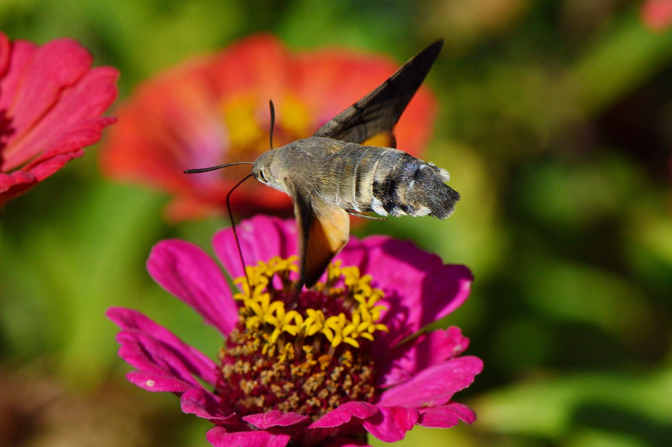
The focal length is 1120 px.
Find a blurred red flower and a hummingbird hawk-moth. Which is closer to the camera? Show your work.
Blurred red flower: pixel (241, 120), depth ≈ 23.7 cm
Hummingbird hawk-moth: pixel (355, 171), depth ≈ 15.3 cm
Compare the depths: 15.3 < 23.7
Answer: hummingbird hawk-moth
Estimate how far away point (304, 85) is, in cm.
24.9
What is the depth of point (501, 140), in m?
0.266
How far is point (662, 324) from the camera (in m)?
0.251
